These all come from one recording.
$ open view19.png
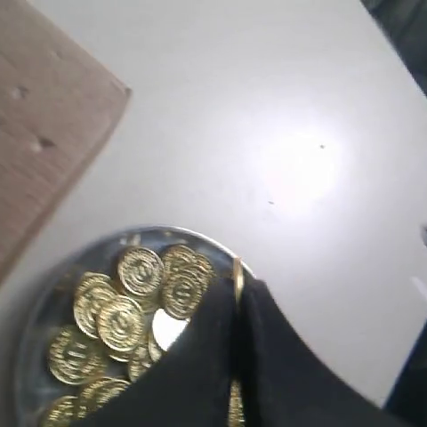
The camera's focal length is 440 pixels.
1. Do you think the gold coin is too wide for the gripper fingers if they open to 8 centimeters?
No
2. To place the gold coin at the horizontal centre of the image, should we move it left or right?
Right
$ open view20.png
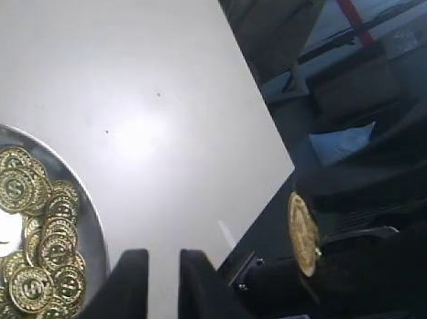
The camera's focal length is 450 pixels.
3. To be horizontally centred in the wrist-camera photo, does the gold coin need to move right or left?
Right
